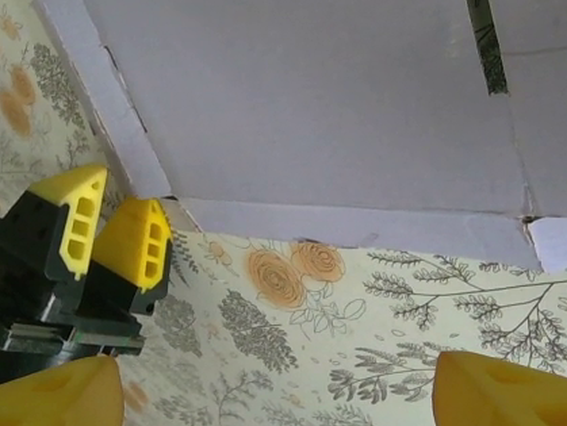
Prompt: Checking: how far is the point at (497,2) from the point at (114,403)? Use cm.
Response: 12.9 centimeters

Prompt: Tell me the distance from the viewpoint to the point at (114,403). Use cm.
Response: 9.3 centimeters

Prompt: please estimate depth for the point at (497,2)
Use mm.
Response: 134 millimeters

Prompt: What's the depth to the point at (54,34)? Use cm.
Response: 28.1 centimeters

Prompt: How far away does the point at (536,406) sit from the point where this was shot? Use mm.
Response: 73 millimeters

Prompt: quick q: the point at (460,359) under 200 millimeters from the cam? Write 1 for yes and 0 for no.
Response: 1

